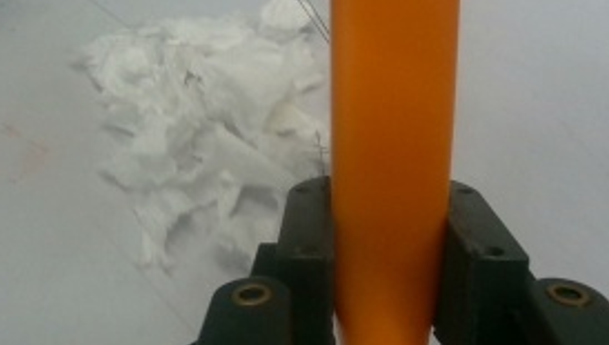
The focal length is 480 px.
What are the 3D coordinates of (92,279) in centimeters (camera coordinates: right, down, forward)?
(-9.1, 4.6, 21.3)

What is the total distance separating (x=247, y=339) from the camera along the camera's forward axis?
6.2cm

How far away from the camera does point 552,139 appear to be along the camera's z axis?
0.214 m

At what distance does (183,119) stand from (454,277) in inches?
7.78

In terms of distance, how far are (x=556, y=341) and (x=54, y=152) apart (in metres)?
0.263

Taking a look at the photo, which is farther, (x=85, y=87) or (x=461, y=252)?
(x=85, y=87)

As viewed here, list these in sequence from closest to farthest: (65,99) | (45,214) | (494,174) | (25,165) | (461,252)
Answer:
(461,252) → (494,174) → (45,214) → (25,165) → (65,99)

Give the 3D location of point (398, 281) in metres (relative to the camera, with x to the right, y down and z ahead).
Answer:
(0.017, 0.020, 0.086)

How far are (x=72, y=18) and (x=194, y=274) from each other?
0.220m

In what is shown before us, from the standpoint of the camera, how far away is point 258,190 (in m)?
0.226

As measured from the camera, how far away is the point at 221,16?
30.6cm

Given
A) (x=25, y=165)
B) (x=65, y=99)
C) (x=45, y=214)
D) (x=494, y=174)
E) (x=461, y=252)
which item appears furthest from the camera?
(x=65, y=99)

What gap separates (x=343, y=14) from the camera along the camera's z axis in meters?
0.081

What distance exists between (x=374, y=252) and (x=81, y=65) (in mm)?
271

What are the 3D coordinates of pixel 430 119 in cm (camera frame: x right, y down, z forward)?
(2.1, -0.9, 8.1)

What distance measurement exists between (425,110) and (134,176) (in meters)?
0.191

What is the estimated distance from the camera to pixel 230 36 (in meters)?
0.292

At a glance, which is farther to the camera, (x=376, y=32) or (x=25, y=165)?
(x=25, y=165)

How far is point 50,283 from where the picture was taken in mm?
216

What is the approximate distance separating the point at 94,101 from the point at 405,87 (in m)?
0.243

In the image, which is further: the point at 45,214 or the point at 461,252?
the point at 45,214

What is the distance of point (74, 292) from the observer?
0.691 feet

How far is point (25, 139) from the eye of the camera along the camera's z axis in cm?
27.2
